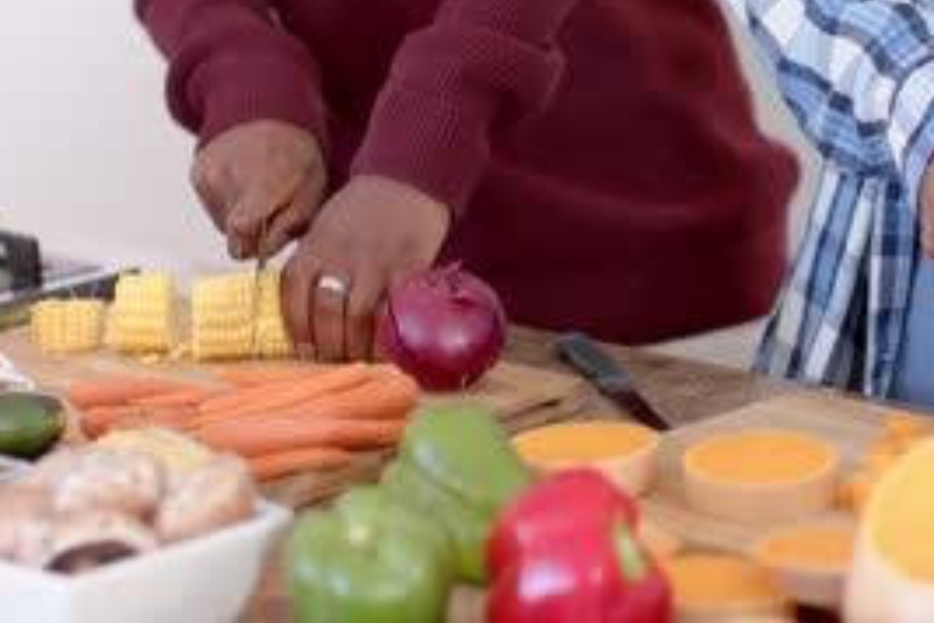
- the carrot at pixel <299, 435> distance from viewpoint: 2.34 meters
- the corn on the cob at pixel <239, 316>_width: 0.06 meters
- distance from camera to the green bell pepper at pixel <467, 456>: 2.09 meters
